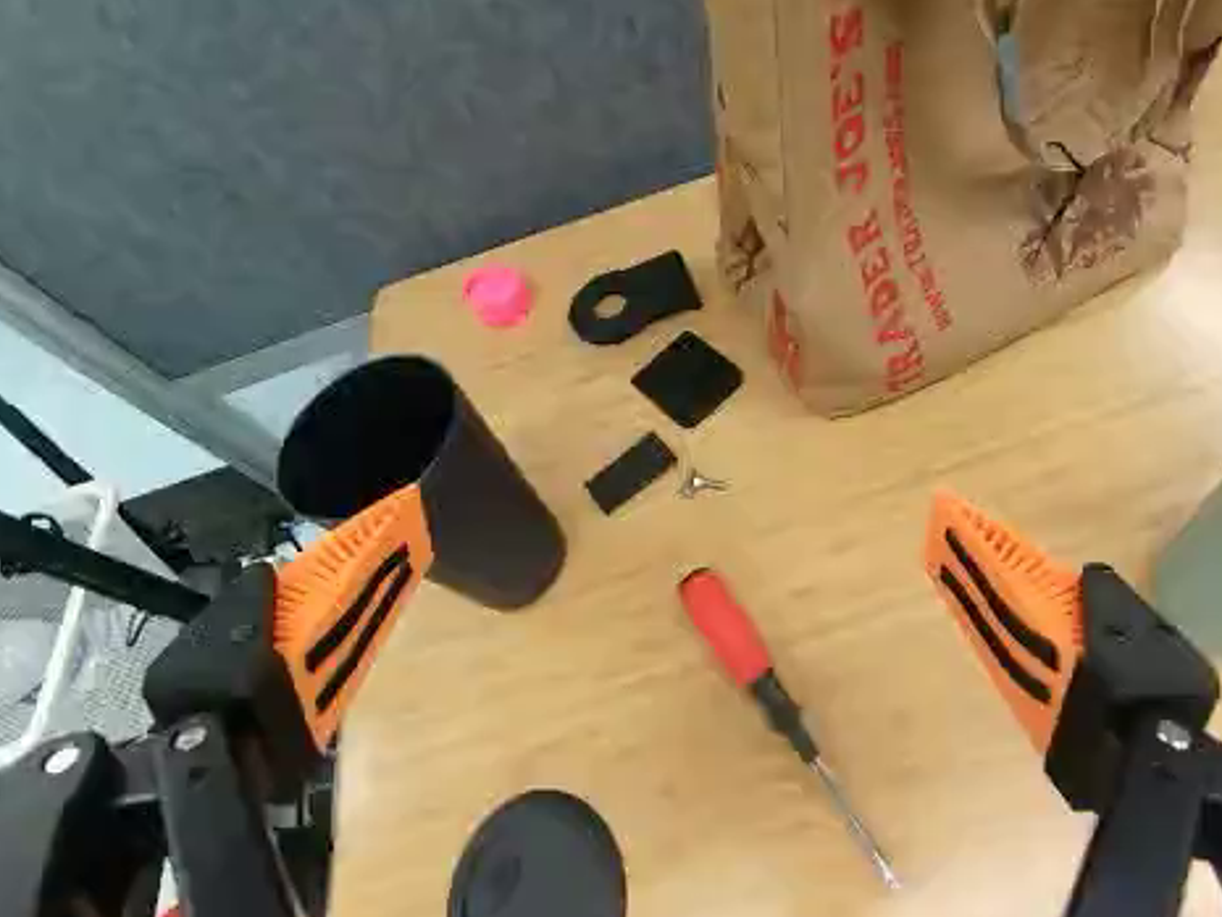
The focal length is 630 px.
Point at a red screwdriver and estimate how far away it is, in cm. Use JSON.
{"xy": [763, 679], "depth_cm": 33.2}
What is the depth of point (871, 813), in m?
0.302
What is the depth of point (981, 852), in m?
0.283
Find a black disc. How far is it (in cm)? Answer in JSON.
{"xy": [534, 889], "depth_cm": 31.1}
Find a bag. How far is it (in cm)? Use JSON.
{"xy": [863, 88], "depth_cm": 30.0}
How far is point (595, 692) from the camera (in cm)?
36.3
